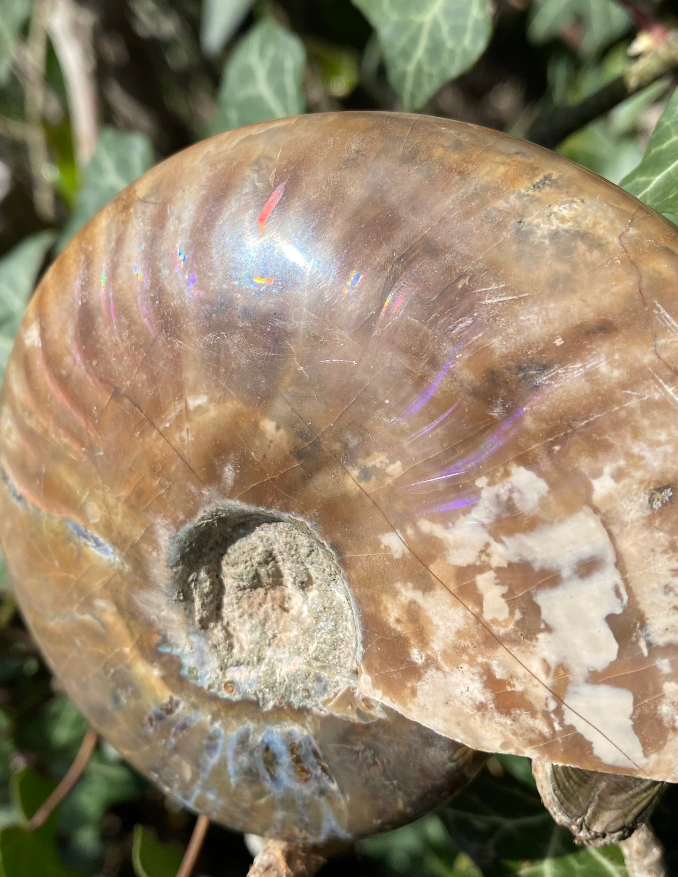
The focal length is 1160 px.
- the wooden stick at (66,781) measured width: 0.3 cm.
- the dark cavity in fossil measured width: 2.9 cm.
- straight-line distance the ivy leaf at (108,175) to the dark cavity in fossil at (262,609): 12.6 cm.
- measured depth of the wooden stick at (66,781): 25.0 cm.
